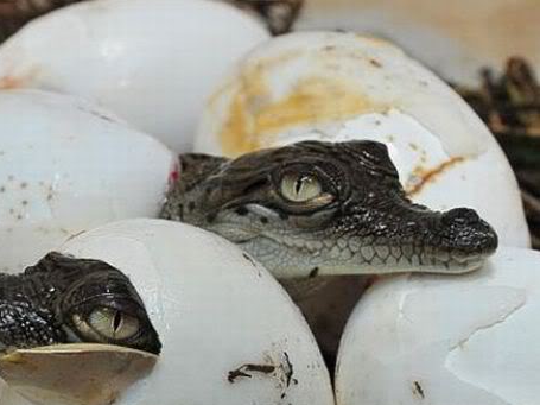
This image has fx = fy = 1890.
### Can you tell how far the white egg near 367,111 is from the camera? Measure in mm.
356 millimetres, roughly.

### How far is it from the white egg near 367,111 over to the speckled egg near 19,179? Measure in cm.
The distance is about 6.7 centimetres.

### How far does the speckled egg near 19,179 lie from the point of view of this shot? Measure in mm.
Roughly 352 millimetres.

